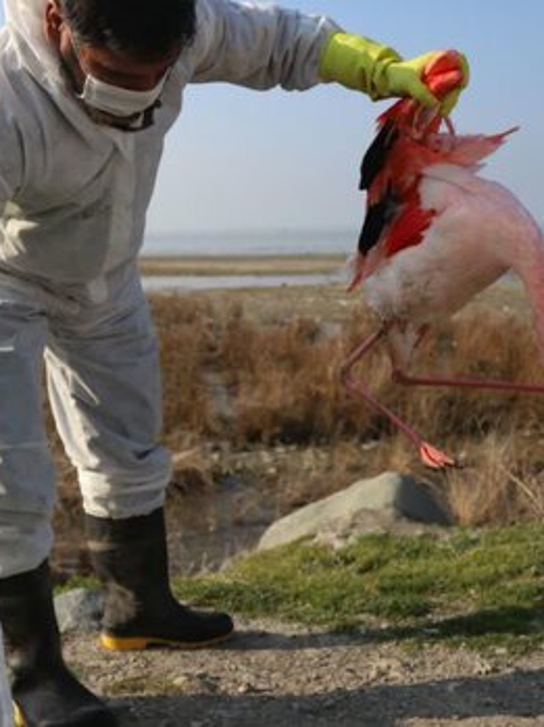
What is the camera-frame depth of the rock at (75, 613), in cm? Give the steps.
Opposite edges: (55, 609), (101, 609)
True size parallel to the image plane ≈ 18.9 cm
Size in the image = 101 - 55 = 46 px
Focal length ≈ 1010 px
Distance from the camera = focal length * true size / size in the image = 1010 * 18.9 / 46 = 415.0 cm
